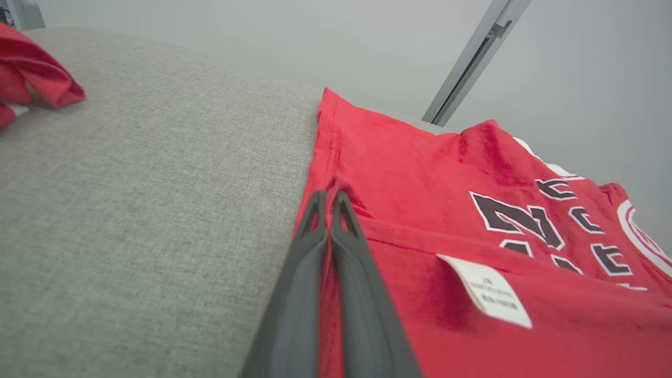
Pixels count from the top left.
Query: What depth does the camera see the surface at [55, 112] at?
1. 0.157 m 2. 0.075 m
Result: 1
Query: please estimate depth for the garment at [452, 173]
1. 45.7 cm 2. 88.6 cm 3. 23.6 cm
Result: 3
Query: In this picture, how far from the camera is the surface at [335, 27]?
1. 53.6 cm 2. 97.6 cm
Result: 1
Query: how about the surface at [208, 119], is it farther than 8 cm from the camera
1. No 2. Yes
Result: 2
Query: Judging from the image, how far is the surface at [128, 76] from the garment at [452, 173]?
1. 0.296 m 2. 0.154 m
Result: 1
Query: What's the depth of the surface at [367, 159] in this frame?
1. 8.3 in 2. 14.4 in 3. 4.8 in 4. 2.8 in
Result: 1
